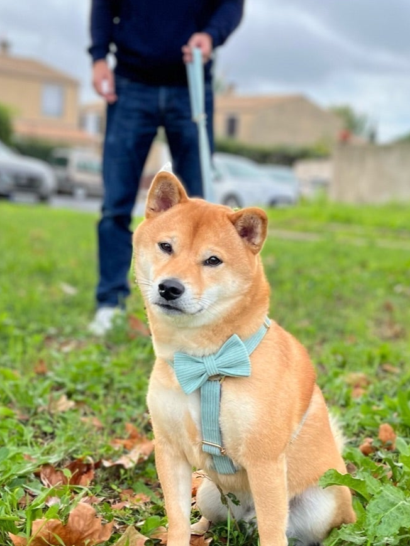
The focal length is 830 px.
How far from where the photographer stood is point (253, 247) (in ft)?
7.17

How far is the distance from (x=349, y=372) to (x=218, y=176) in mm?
15210

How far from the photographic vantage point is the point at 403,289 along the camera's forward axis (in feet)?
22.9

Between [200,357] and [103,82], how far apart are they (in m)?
3.03

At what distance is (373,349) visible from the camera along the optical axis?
442 centimetres

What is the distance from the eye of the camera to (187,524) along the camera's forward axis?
87.8 inches

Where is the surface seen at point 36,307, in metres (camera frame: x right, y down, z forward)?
(-1.05, 0.22, 5.25)

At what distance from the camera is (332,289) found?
6.57 meters

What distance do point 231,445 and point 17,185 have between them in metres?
16.8

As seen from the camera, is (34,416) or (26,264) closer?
(34,416)

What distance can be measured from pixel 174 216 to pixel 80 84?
1981 inches

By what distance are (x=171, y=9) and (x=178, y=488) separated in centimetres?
319

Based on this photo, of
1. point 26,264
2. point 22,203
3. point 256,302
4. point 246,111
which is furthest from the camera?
point 246,111

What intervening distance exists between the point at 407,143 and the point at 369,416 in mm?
20911

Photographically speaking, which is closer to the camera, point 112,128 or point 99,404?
point 99,404

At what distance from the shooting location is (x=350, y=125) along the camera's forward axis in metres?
60.2

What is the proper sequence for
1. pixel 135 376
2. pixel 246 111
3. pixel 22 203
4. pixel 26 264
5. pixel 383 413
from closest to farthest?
pixel 383 413 < pixel 135 376 < pixel 26 264 < pixel 22 203 < pixel 246 111

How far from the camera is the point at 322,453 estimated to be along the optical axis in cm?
235

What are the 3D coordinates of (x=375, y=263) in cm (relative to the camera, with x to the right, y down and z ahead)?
(177, -9, 849)

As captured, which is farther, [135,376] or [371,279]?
[371,279]

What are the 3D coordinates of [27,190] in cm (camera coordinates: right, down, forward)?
(-382, -177, 1841)

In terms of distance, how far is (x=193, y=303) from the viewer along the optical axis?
6.70 ft

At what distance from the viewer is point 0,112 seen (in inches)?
1192
